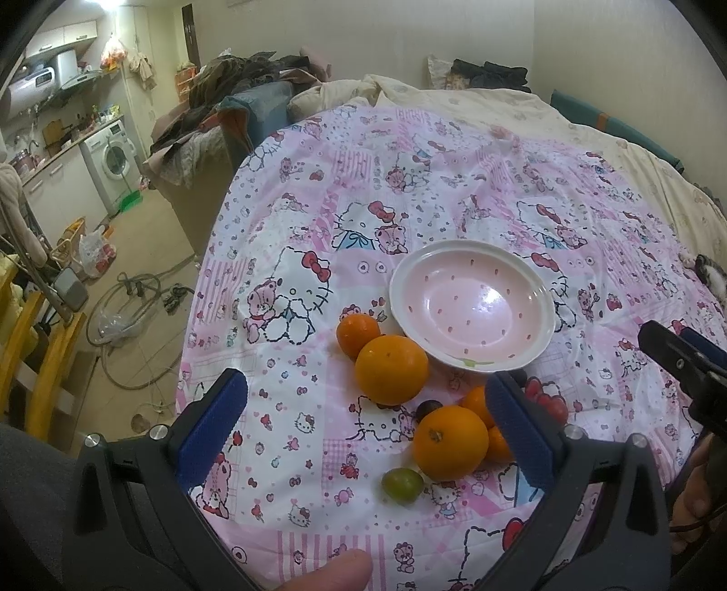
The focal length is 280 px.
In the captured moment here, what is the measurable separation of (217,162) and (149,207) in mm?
1734

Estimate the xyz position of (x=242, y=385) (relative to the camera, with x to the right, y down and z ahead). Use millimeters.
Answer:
(-49, 37, 100)

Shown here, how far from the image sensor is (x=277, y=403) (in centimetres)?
22.7

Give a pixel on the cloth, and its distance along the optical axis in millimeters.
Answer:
(454, 181), 510 millimeters

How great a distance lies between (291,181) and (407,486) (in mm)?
493

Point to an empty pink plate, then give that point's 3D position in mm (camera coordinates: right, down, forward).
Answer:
(472, 307), at (130, 18, 322)

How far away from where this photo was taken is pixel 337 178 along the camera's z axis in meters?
0.496

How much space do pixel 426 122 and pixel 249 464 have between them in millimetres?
864

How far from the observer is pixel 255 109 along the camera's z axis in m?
0.419

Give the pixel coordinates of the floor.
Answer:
(150, 254)

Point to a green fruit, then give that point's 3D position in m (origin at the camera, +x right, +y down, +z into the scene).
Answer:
(402,485), at (0.028, 0.145, 0.173)

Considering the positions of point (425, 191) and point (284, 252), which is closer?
point (284, 252)

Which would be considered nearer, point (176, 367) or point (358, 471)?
point (358, 471)

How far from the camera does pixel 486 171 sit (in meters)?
0.510

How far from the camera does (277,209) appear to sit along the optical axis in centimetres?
42.1

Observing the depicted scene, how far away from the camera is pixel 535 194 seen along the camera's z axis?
47.8 centimetres

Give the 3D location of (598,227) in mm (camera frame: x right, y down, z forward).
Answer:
(441, -122, 383)

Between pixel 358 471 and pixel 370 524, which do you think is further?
pixel 358 471

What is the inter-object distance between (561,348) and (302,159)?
54.0cm

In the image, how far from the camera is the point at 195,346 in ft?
1.014

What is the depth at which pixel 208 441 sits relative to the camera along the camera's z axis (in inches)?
2.72
